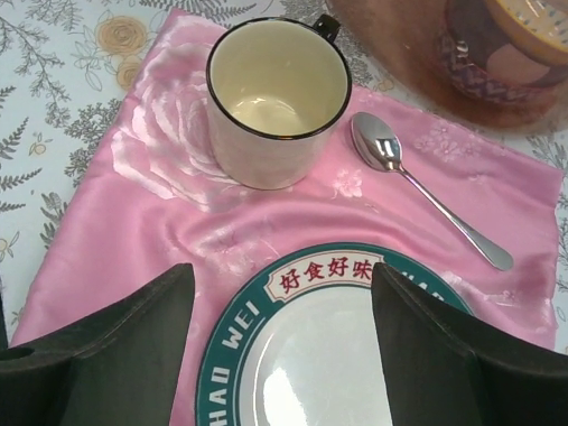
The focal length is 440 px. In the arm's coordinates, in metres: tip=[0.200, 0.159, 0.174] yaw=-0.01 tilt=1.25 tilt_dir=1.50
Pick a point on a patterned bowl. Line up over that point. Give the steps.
Patterned bowl: pixel (556, 38)
Where the gripper would land: (243, 329)
Error right in the picture: about 0.190 m
Error up in the picture: about 0.181 m
Picture right, in the arm's axes = (cos(yaw), sin(yaw)) = (cos(-0.01), sin(-0.01)) = (1.000, -0.010)
Picture up, in the arm's axes = (-sin(yaw), cos(yaw)) = (0.010, 1.000)
Move = error right * picture right + error up * picture up = 0.190 * (1.000, -0.010) + 0.181 * (0.010, 1.000) = (0.192, 0.179) m
New position = tip + move = (0.200, 0.159) + (0.192, 0.179) = (0.392, 0.338) m
Length of the move = sqrt(0.192^2 + 0.179^2) = 0.262 m
Lined up to begin with (within 0.02 m)? 0.262 >= 0.02, so no
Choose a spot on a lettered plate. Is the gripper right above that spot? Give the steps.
Lettered plate: pixel (291, 400)
Where the gripper would land: (243, 329)
Error right in the picture: about 0.034 m
Error up in the picture: about -0.043 m
Picture right, in the arm's axes = (cos(yaw), sin(yaw)) = (cos(-0.01), sin(-0.01)) = (1.000, -0.010)
Picture up, in the arm's axes = (-sin(yaw), cos(yaw)) = (0.010, 1.000)
Move = error right * picture right + error up * picture up = 0.034 * (1.000, -0.010) + (-0.043) * (0.010, 1.000) = (0.034, -0.043) m
New position = tip + move = (0.200, 0.159) + (0.034, -0.043) = (0.234, 0.116) m
Length of the move = sqrt(0.034^2 + (-0.043)^2) = 0.055 m
Lined up (within 0.02 m)? 0.055 >= 0.02, so no
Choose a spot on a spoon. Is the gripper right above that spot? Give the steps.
Spoon: pixel (376, 142)
Where the gripper would land: (243, 329)
Error right in the picture: about 0.098 m
Error up in the picture: about 0.144 m
Picture right, in the arm's axes = (cos(yaw), sin(yaw)) = (cos(-0.01), sin(-0.01)) = (1.000, -0.010)
Picture up, in the arm's axes = (-sin(yaw), cos(yaw)) = (0.010, 1.000)
Move = error right * picture right + error up * picture up = 0.098 * (1.000, -0.010) + 0.144 * (0.010, 1.000) = (0.099, 0.143) m
New position = tip + move = (0.200, 0.159) + (0.099, 0.143) = (0.299, 0.302) m
Length of the move = sqrt(0.099^2 + 0.143^2) = 0.174 m
Lined up (within 0.02 m)? 0.174 >= 0.02, so no
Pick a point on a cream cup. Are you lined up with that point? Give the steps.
Cream cup: pixel (279, 81)
Where the gripper would land: (243, 329)
Error right in the picture: about 0.017 m
Error up in the picture: about 0.176 m
Picture right, in the arm's axes = (cos(yaw), sin(yaw)) = (cos(-0.01), sin(-0.01)) = (1.000, -0.010)
Picture up, in the arm's axes = (-sin(yaw), cos(yaw)) = (0.010, 1.000)
Move = error right * picture right + error up * picture up = 0.017 * (1.000, -0.010) + 0.176 * (0.010, 1.000) = (0.019, 0.176) m
New position = tip + move = (0.200, 0.159) + (0.019, 0.176) = (0.219, 0.335) m
Length of the move = sqrt(0.019^2 + 0.176^2) = 0.177 m
Lined up (within 0.02 m)? 0.177 >= 0.02, so no
